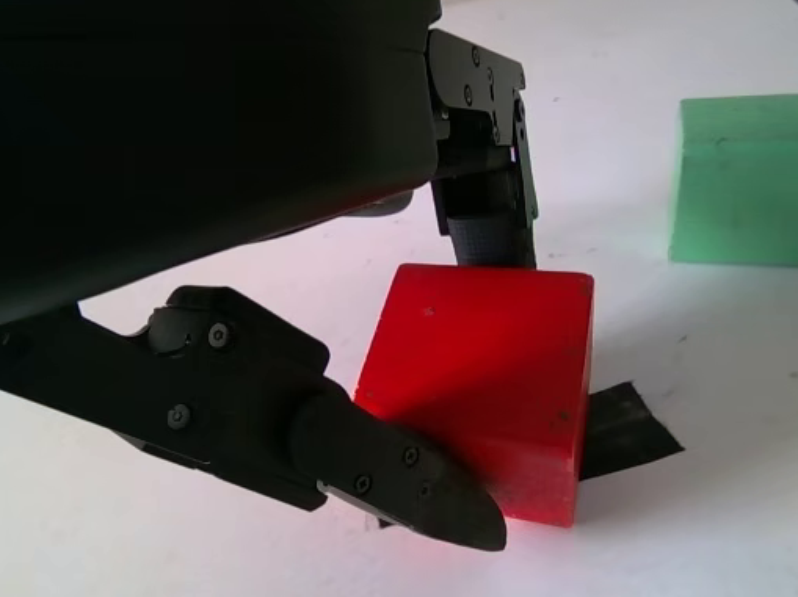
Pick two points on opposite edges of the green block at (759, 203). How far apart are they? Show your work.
Actual size ~ 5.6 cm
Endpoints: (757, 264), (764, 97)
Size in pixels = sqrt((764 - 757)**2 + (264 - 97)**2) = 167 px
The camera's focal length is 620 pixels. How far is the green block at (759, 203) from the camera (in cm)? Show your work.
Depth = focal length * actual size / size in pixels = 620 * 5.6 / 167 = 20.8 cm
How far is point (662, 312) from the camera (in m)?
0.197
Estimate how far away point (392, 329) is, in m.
0.137
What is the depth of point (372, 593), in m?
0.147
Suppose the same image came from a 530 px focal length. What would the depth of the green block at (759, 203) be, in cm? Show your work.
Depth = focal length * actual size / size in pixels = 530 * 5.6 / 167 = 17.8 cm
